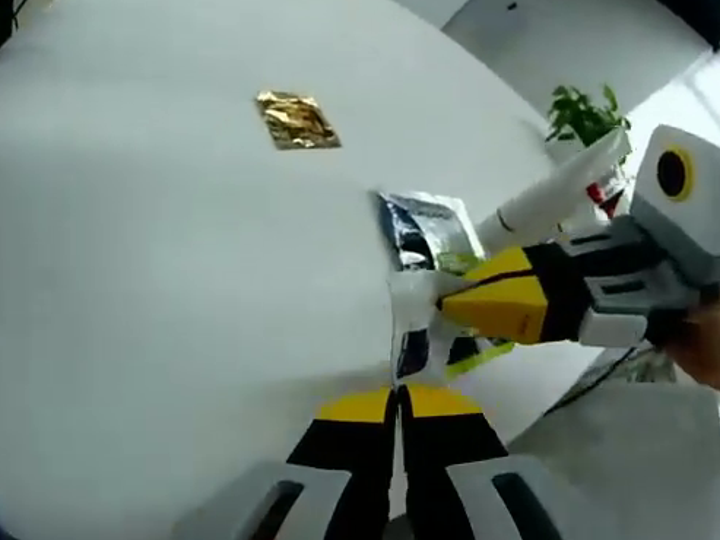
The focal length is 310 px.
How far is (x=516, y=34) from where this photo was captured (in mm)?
2143

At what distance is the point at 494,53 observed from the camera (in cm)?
239.0

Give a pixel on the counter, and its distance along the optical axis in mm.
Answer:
(133,260), 127 mm

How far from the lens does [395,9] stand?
68.1cm

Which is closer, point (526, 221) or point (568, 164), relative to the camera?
point (568, 164)

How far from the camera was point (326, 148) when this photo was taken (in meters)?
0.239

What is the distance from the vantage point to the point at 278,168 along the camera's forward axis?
0.204m

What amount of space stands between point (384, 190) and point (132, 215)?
195 mm

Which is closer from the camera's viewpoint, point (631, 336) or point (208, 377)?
point (631, 336)

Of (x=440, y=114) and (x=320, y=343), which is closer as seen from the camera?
(x=320, y=343)

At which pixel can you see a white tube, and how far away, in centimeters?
[548, 193], 24.3 centimeters

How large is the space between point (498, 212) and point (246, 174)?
240 millimetres

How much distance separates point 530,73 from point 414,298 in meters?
3.147

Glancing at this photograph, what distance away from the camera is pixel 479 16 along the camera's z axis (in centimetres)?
239.2

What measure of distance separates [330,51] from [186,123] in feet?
0.813

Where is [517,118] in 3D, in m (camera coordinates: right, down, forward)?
(0.497, -0.476, 0.807)

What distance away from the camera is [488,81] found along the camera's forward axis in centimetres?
84.9

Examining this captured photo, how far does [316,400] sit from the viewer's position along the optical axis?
0.152m

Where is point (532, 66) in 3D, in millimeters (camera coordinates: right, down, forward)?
(1601, -1905, 2116)

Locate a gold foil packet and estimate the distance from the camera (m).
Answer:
(297, 121), 0.234 m
